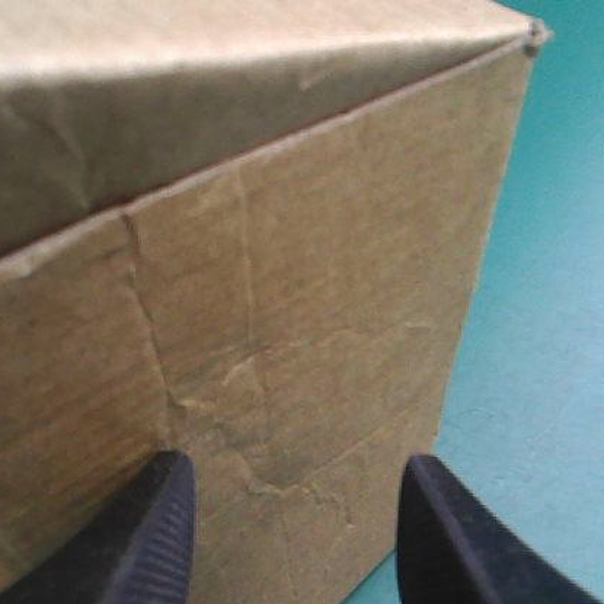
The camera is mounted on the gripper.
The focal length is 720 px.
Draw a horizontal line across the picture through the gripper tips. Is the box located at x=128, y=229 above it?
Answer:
Yes.
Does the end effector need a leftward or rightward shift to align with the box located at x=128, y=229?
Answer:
Pretty sure it's left.
